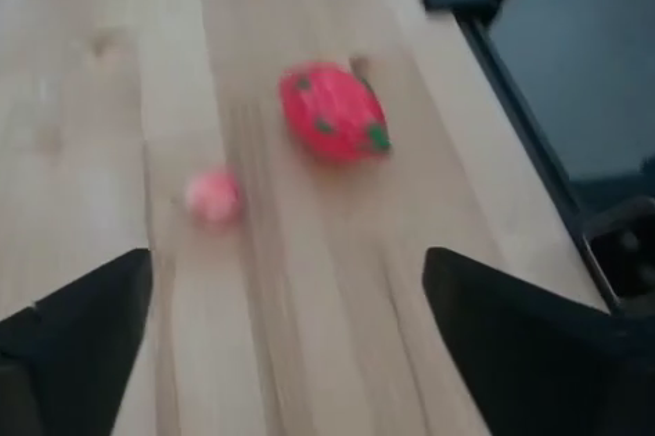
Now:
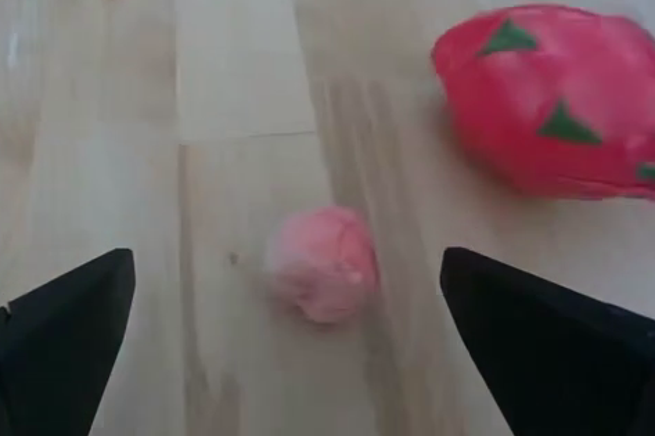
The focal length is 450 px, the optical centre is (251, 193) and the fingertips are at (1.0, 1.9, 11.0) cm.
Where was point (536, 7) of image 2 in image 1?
[315, 69]
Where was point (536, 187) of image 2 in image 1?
[325, 156]
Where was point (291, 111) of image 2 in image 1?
[206, 120]
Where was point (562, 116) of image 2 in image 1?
[322, 121]
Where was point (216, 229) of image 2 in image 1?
[164, 186]
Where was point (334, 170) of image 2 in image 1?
[228, 151]
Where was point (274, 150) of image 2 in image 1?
[196, 141]
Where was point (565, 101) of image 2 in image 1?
[322, 114]
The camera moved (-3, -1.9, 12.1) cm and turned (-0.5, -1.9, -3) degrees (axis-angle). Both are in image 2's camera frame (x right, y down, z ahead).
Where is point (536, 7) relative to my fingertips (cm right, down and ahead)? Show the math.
Match in image 1: (315, 69)
Lens distortion: small
Corrected for the turn = (315, 69) rotated by (0.5, 1.9, 3) degrees = (337, 68)
Parallax in x = 337 - 536 = -199 px
Pixels from centre = 337 - 251 = 86 px
Depth = (focal length * move right - pixels from centre * move ahead) / parallax = (450 * (-3) - 86 * 12.1) / (-199) = (-1350 - 1040.6) / (-199) = -2390.6 / (-199) = 12.0 cm
Right of the camera = (x - centre x) * depth / focal length = (536 - 251) * 12.0 / 450 = 7.6 cm
Down from the camera = (y - centre y) * depth / focal length = (7 - 193) * 12.0 / 450 = -5.0 cm
Offset = (right, down, depth) - fingertips = (7.6, -5.0, 12.0) - (1.0, 1.9, 11.0) = (6.6, -6.9, 1.0) cm
Is that point where the fingertips would close? no
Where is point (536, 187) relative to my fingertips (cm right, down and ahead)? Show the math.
Match in image 1: (325, 156)
Lens distortion: small
Corrected for the turn = (325, 156) rotated by (0.5, 1.9, 3) degrees = (342, 156)
Parallax in x = 342 - 536 = -194 px
Pixels from centre = 342 - 251 = 91 px
Depth = (focal length * move right - pixels from centre * move ahead) / parallax = (450 * (-3) - 91 * 12.1) / (-194) = (-1350 - 1101.1) / (-194) = -2451.1 / (-194) = 12.6 cm
Right of the camera = (x - centre x) * depth / focal length = (536 - 251) * 12.6 / 450 = 8.0 cm
Down from the camera = (y - centre y) * depth / focal length = (187 - 193) * 12.6 / 450 = -0.2 cm
Offset = (right, down, depth) - fingertips = (8.0, -0.2, 12.6) - (1.0, 1.9, 11.0) = (7.0, -2.1, 1.6) cm
Is that point where the fingertips would close? no
